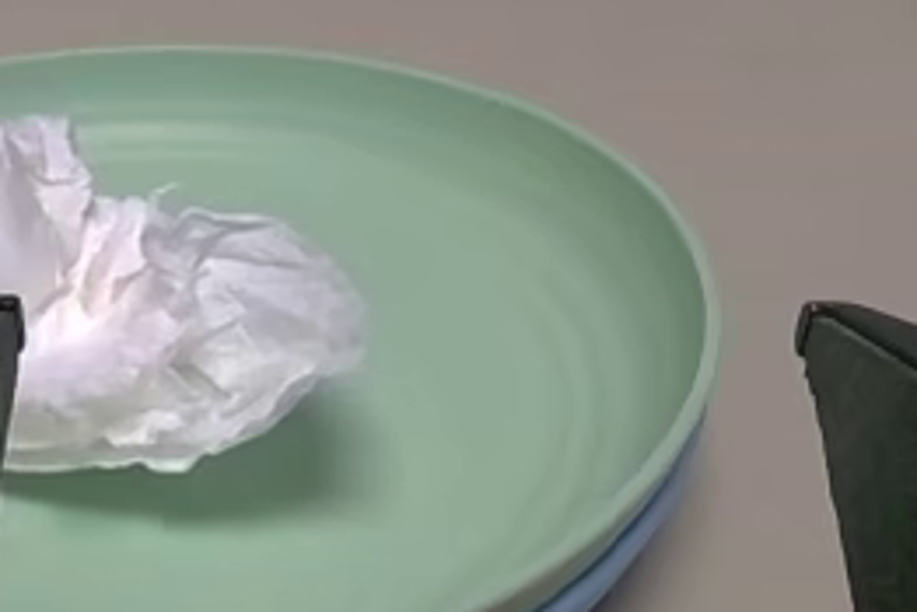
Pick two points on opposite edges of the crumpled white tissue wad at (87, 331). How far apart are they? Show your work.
True span: about 4.4 cm
Endpoints: (22, 469), (151, 198)
Apparent span = sqrt((151 - 22)^2 + (469 - 198)^2) = 300 px
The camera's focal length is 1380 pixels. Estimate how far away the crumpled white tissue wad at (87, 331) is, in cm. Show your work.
Distance = focal length * true span / apparent span = 1380 * 4.4 / 300 = 20.2 cm
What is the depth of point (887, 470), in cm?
10.1
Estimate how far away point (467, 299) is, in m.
0.230
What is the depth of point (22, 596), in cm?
17.7
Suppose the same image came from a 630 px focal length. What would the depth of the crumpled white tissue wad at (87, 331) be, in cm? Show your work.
Distance = focal length * true span / apparent span = 630 * 4.4 / 300 = 9.2 cm
